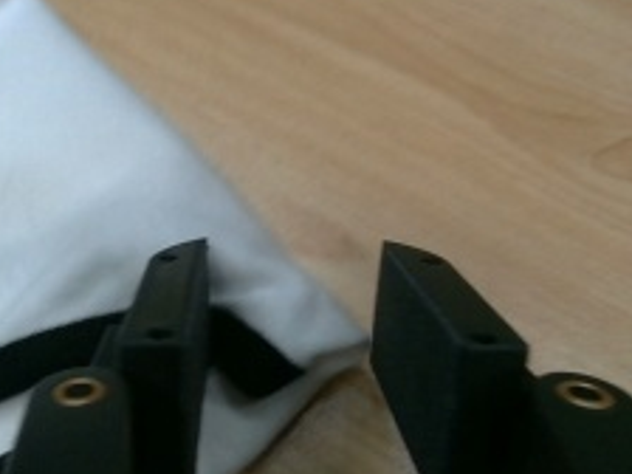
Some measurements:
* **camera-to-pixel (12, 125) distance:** 126 mm.
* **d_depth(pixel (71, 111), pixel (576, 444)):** 68 mm.
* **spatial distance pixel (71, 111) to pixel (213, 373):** 71 mm.
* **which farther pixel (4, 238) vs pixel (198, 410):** Pixel (4, 238).
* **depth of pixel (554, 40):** 168 mm.
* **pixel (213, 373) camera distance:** 95 mm.
